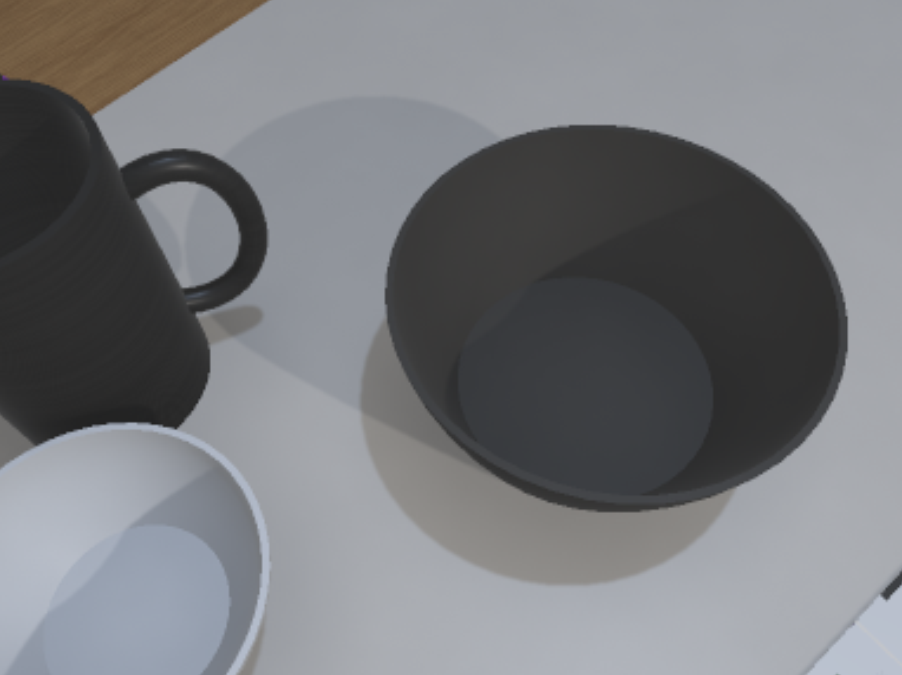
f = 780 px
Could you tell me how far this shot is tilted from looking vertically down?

approx. 32 degrees

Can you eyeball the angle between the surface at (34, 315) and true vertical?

approx. 0 degrees

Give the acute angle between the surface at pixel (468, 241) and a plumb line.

approx. 19 degrees

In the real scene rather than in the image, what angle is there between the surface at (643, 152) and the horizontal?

approx. 78 degrees

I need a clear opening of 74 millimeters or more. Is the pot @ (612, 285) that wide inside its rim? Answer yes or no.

yes

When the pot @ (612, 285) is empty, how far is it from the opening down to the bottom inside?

approx. 63 millimeters

